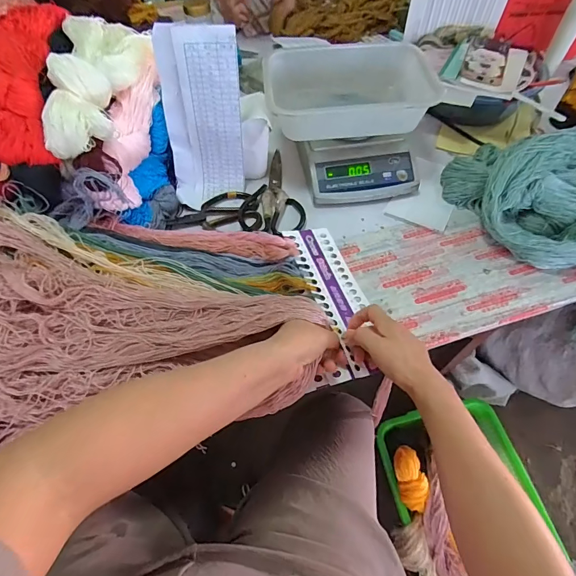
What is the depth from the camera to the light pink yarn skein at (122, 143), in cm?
56.6
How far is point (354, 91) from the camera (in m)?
0.609
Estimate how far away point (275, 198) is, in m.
0.652
